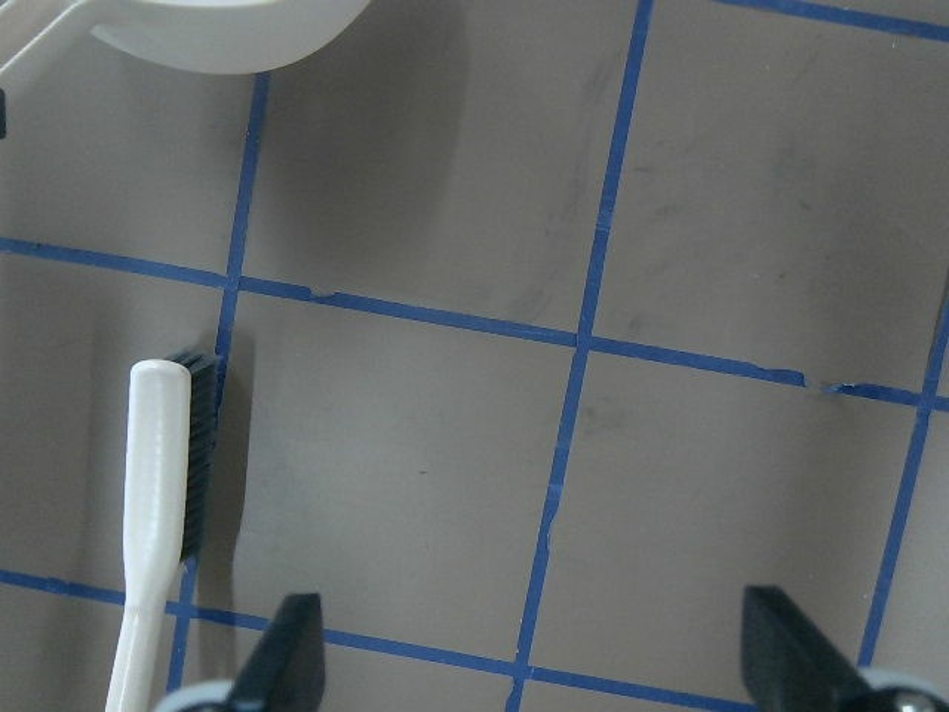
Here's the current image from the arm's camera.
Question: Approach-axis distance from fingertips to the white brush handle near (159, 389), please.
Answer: Still 26.4 centimeters.

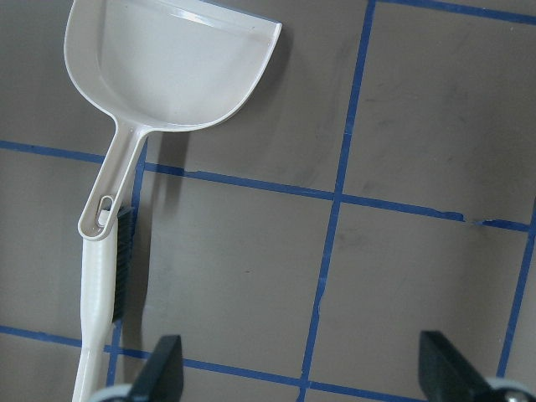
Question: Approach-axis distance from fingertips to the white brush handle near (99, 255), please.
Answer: Still 26.9 centimeters.

